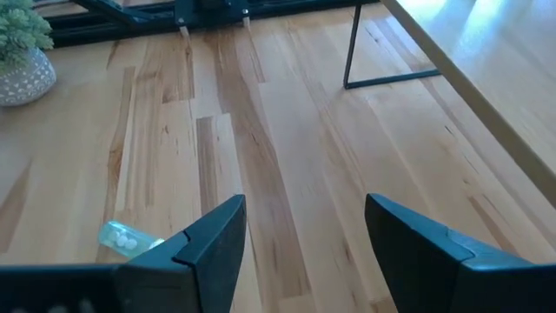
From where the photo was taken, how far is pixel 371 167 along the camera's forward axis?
312 mm

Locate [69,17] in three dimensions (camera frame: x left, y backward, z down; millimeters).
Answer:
(366, -476, -237)

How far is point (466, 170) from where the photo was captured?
0.306 meters

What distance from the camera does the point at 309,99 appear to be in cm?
37.7

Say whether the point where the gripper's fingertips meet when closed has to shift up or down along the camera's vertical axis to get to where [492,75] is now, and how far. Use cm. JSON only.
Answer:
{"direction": "up", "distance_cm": 6.9}

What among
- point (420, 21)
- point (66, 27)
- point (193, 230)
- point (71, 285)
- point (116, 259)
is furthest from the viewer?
point (66, 27)

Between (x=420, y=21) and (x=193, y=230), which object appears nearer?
(x=193, y=230)

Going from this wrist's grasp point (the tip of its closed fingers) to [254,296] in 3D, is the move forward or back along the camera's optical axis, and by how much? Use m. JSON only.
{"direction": "forward", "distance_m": 0.128}

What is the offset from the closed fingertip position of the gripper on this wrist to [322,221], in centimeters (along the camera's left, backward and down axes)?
(-2.7, -16.7, 4.5)

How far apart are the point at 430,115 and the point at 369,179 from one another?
13.2cm

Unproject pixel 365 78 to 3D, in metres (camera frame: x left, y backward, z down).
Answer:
(-0.115, -0.399, -0.111)

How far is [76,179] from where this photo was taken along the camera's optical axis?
1.018 feet

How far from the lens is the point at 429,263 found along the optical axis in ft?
0.221

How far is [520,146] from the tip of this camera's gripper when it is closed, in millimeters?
120

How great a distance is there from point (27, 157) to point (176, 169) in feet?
0.605

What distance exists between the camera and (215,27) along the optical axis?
49.2 cm

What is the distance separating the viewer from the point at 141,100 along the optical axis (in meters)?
0.385

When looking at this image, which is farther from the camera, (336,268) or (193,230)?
(336,268)

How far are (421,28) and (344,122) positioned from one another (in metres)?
0.156

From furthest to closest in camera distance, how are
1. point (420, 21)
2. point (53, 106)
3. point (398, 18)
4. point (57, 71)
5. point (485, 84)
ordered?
point (57, 71), point (53, 106), point (398, 18), point (420, 21), point (485, 84)

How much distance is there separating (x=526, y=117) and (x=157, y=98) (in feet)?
1.279

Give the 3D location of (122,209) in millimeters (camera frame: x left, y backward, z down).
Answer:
(166, -288, 55)

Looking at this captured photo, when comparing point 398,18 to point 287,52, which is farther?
point 287,52

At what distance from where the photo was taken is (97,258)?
10.19 inches

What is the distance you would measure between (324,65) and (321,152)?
16.2cm

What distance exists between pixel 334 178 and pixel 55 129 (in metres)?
0.354

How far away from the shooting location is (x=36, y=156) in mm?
331
